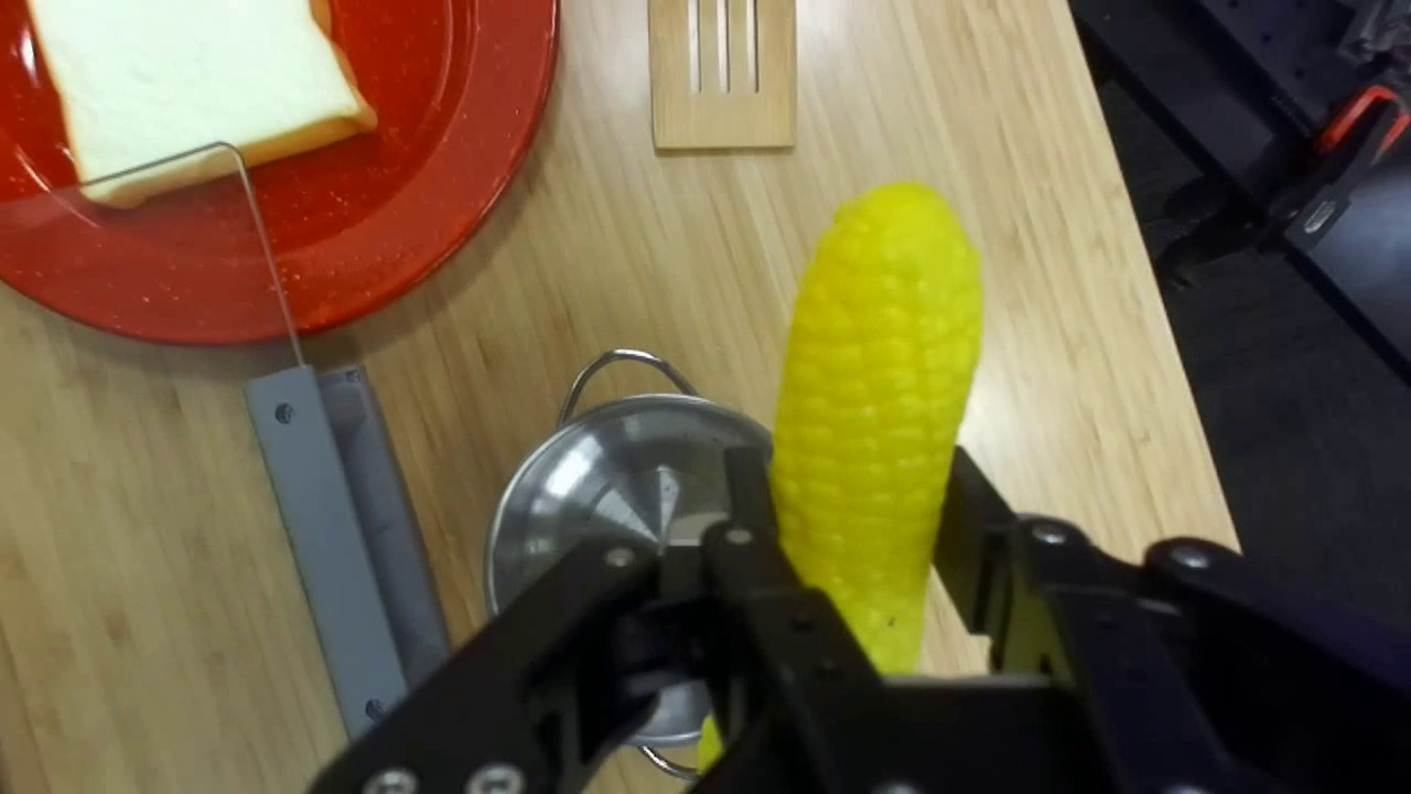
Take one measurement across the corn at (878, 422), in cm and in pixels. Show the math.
True span ≈ 3.3 cm
Edge pixels: (777, 402), (957, 439)
Span in the image = √((957 - 777)² + (439 - 402)²) = 184 px
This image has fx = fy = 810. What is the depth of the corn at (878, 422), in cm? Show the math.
Depth = focal length × true span / span in the image = 810 × 3.3 / 184 = 14.5 cm
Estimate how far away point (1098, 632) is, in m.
0.096
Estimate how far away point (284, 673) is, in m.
0.322
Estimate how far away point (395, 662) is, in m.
0.261
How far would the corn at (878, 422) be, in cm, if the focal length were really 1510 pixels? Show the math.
Depth = focal length × true span / span in the image = 1510 × 3.3 / 184 = 27.1 cm
